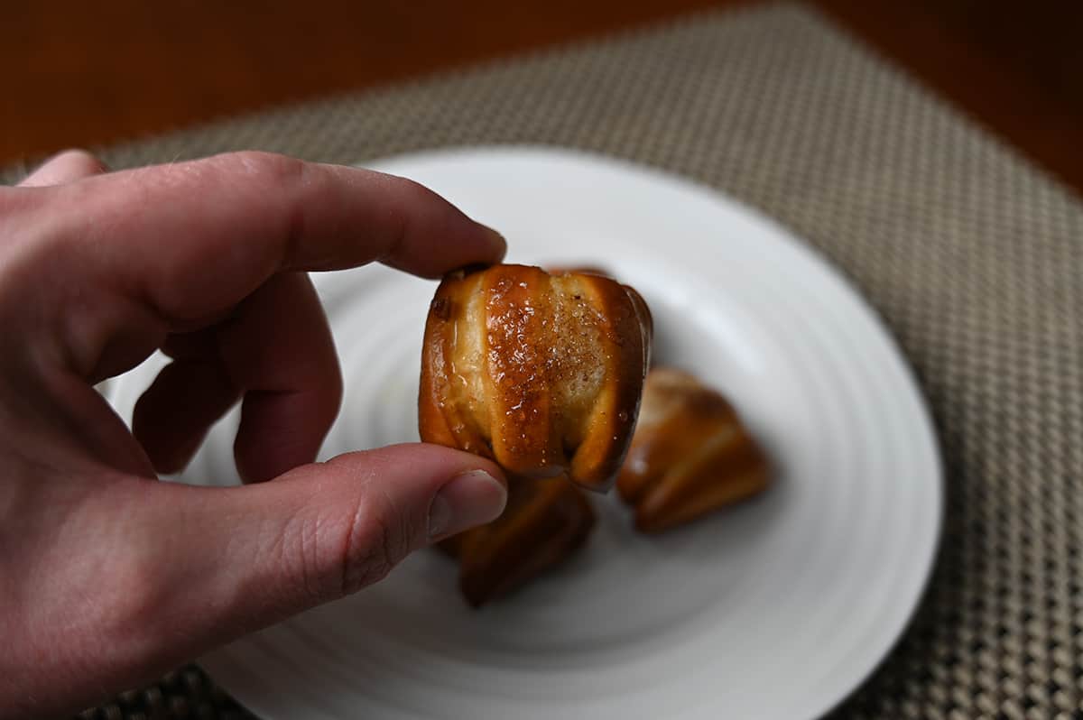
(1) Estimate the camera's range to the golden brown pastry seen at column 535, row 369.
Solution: Depth: 23 centimetres.
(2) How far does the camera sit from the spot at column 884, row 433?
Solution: It's about 31 centimetres away.
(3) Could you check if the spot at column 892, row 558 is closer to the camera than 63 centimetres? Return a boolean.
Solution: True
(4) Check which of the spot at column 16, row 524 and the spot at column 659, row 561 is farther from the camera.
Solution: The spot at column 659, row 561 is further away.
